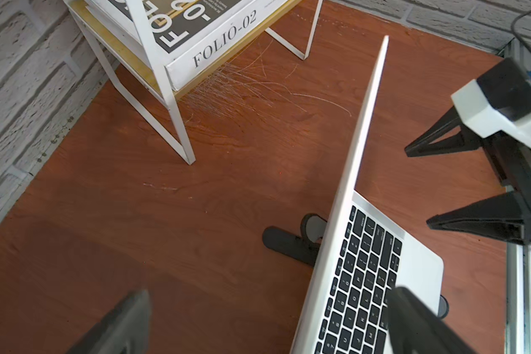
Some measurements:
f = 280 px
the laptop left/right of gripper: right
